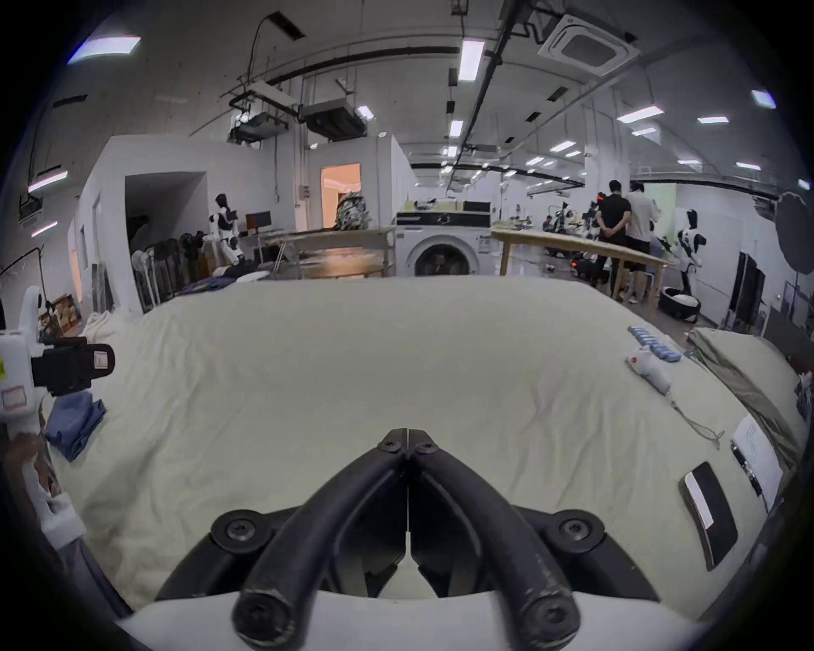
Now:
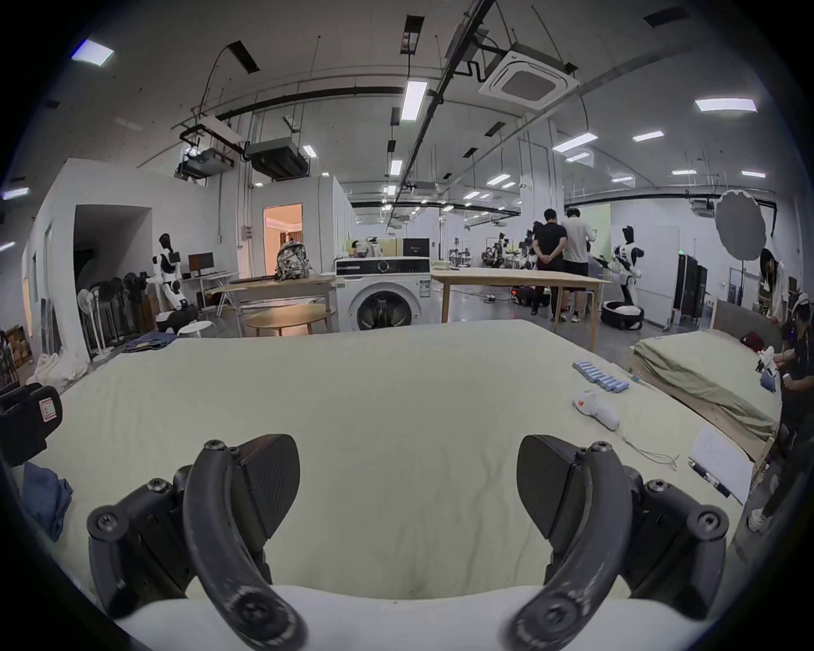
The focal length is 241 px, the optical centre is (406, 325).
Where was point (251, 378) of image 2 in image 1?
[308, 309]
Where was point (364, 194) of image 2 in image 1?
[424, 156]
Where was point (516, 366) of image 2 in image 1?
[572, 320]
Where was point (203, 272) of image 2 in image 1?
[261, 230]
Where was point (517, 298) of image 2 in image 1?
[576, 271]
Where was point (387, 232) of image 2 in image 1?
[447, 195]
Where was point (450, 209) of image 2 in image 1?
[513, 174]
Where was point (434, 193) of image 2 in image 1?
[496, 157]
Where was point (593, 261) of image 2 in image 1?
[656, 242]
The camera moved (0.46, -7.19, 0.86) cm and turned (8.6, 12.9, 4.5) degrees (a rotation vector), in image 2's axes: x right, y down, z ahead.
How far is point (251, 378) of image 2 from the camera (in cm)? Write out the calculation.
In image 1: (308, 309)
Lens distortion: too large to triangulate
Depth by eye ≈ 57.9 cm
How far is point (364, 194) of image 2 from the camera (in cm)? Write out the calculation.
In image 1: (424, 156)
Lens distortion: too large to triangulate
Depth by eye ≈ 781.0 cm
